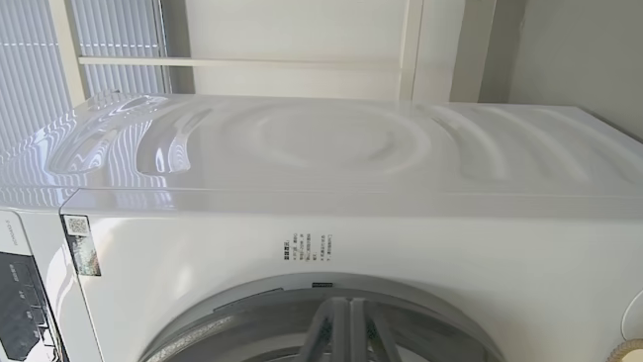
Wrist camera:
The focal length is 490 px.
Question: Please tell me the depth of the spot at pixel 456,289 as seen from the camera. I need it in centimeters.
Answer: 46 cm

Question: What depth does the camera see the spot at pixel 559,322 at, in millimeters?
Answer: 477 mm

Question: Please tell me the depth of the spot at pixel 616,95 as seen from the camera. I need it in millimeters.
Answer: 703 mm

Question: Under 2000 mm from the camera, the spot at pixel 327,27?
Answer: Yes

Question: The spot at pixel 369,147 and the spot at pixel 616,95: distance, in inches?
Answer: 16 in

